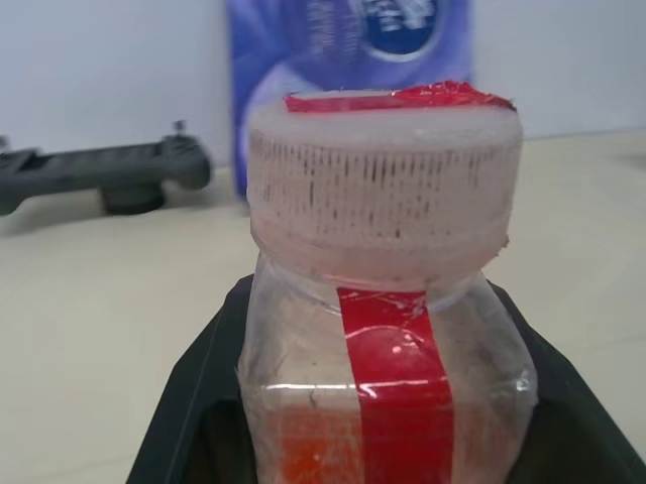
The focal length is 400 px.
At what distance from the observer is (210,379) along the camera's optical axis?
2.43 inches

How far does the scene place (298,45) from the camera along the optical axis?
1.274 ft

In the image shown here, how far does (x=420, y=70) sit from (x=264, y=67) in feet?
0.529

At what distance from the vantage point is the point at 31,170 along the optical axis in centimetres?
38.4

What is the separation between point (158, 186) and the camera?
416 mm

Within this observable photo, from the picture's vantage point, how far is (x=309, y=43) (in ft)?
1.281

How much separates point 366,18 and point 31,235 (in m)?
0.399

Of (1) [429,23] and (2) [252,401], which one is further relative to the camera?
(1) [429,23]

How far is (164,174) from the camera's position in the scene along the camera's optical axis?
1.308 feet

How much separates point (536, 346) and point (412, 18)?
1.414 ft

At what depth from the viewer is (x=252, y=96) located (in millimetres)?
380

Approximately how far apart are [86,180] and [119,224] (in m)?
0.052

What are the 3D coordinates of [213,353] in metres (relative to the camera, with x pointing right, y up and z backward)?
(-0.018, -0.018, -0.066)

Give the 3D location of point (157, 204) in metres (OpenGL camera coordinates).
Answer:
(-0.179, 0.042, -0.429)

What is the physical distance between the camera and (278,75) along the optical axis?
38.5 centimetres

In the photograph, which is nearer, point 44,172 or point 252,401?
point 252,401

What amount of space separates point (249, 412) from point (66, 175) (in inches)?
16.33

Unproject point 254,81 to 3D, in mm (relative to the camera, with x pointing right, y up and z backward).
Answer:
(-66, 155, -381)

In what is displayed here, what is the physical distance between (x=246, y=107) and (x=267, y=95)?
24mm

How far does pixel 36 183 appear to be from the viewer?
37.7 cm
